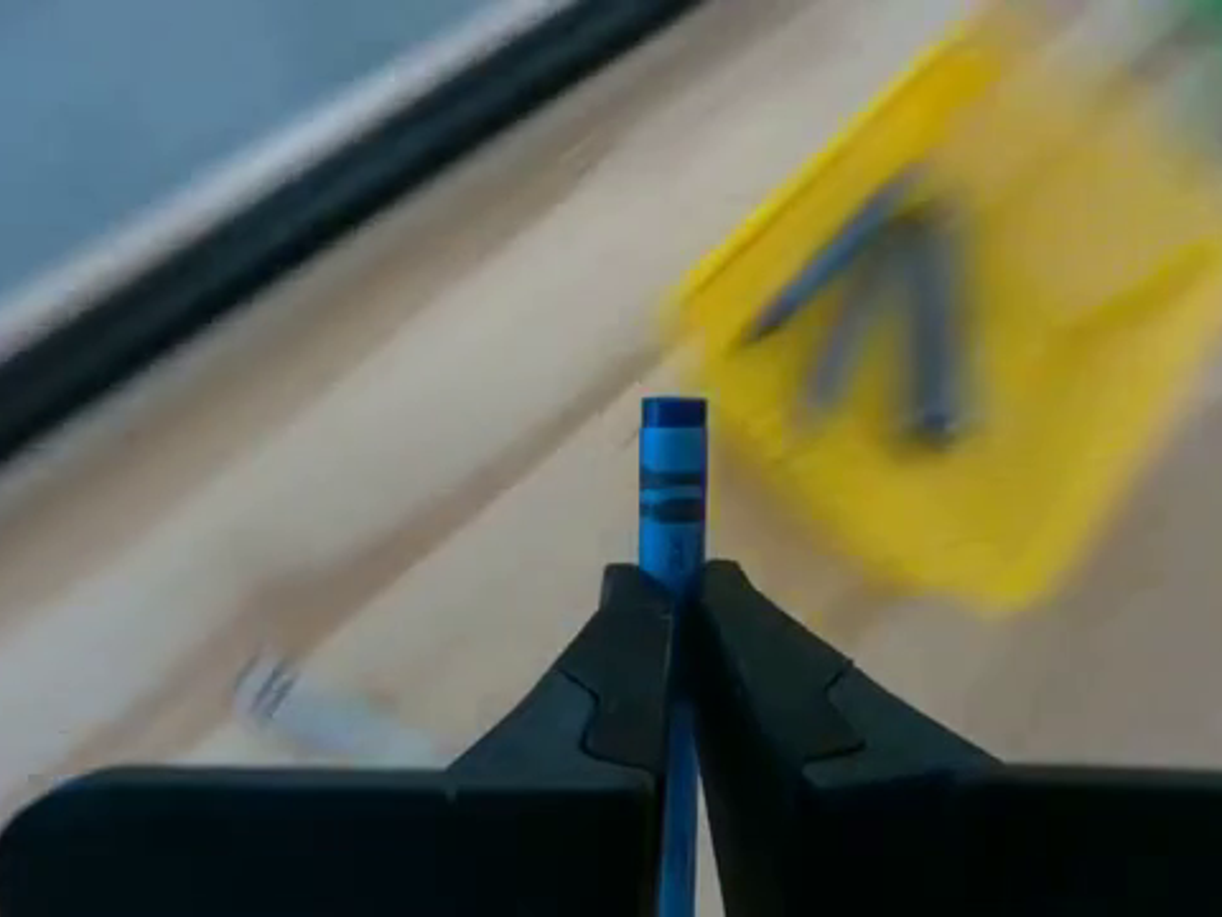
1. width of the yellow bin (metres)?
0.114 m
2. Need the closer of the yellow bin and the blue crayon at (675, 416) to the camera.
the blue crayon
